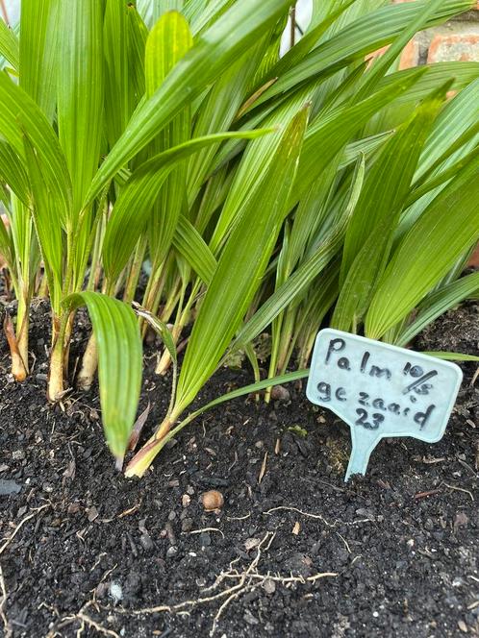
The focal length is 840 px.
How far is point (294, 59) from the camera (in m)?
0.368
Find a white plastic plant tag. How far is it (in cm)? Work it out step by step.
Pixel: (381, 390)
Opposite edges: (312, 369), (450, 411)
Apparent size = √((450 − 312)² + (411 − 369)²) = 144 px
Actual size ≈ 5.9 cm
Distance = focal length × actual size ÷ apparent size = 840 × 5.9 ÷ 144 = 34.4 cm
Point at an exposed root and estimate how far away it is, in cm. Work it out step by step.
Pixel: (233, 591)
Opposite edges: (117, 612), (335, 572)
Apparent size = √((335 − 117)² + (612 − 572)²) = 222 px
Actual size ≈ 8.8 cm
Distance = focal length × actual size ÷ apparent size = 840 × 8.8 ÷ 222 = 33.3 cm
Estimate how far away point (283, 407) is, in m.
0.410
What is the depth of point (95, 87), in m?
0.336
